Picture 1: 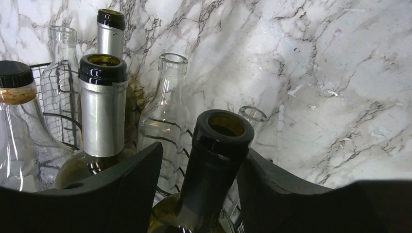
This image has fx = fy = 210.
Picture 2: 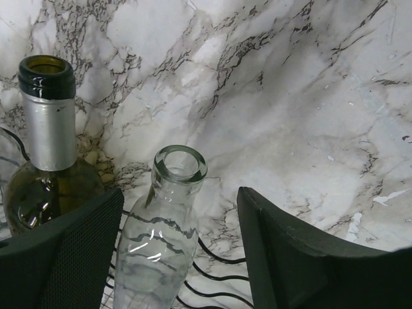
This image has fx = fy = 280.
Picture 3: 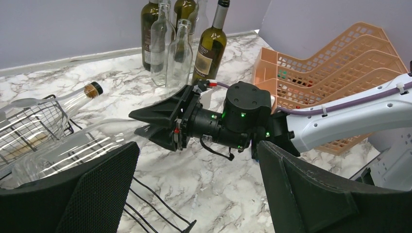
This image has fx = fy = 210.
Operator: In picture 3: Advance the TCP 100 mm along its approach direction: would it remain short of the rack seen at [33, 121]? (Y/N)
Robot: Y
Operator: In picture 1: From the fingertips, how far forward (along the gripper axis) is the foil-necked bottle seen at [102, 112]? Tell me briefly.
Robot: Approximately 9 mm.
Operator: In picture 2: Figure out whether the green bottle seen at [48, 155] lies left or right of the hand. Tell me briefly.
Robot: From what I can see, left.
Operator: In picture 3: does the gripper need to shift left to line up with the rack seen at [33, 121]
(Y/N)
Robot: Y
